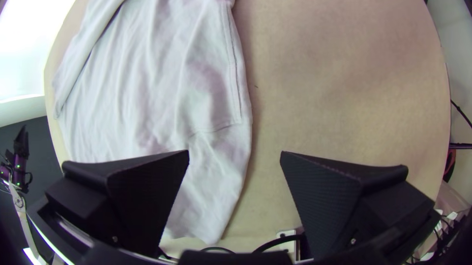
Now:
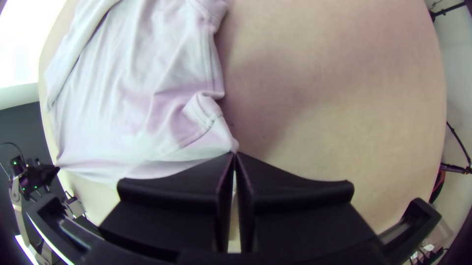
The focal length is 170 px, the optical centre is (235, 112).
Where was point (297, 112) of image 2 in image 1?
[314, 68]
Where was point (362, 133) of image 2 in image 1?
[374, 85]
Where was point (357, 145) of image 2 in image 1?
[373, 97]
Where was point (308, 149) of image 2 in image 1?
[329, 103]
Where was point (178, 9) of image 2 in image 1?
out of view
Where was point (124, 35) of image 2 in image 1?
[140, 23]
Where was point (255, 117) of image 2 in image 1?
[277, 76]
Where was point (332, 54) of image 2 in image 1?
[335, 17]
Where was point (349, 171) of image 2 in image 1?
[370, 124]
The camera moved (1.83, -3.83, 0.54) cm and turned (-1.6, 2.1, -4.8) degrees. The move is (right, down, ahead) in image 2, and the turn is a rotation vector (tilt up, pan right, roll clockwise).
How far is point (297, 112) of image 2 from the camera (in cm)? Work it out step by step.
Same point in image 1: (314, 68)
Lens distortion: too large to triangulate
Depth by eye ≈ 13.6 cm
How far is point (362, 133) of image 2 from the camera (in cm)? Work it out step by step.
Same point in image 1: (374, 85)
Lens distortion: too large to triangulate
Depth by eye ≈ 12.3 cm
